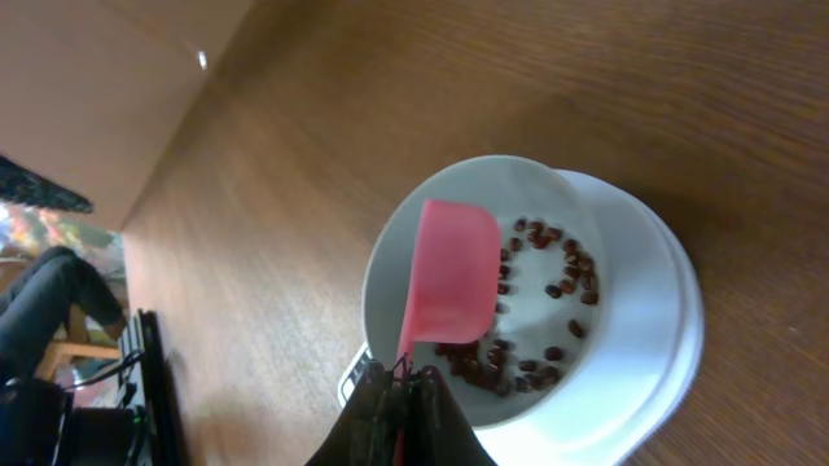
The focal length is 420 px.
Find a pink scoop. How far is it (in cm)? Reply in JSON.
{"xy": [456, 260], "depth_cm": 11.1}
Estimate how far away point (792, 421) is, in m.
0.17
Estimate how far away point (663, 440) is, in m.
0.19
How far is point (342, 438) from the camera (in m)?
0.06
